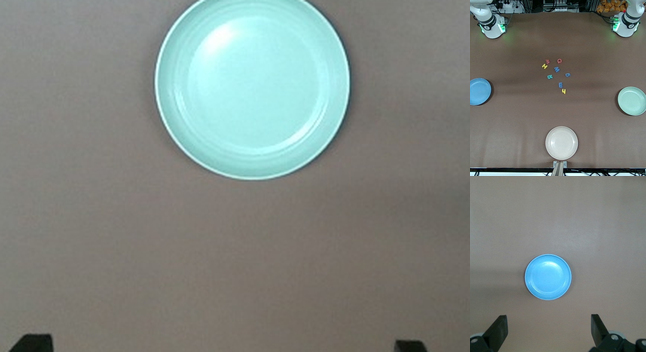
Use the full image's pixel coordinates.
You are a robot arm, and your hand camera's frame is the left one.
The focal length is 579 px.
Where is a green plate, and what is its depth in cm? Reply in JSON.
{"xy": [252, 82], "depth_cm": 61.2}
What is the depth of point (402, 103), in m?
0.62
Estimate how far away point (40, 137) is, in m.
0.63
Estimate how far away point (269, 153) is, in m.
0.62
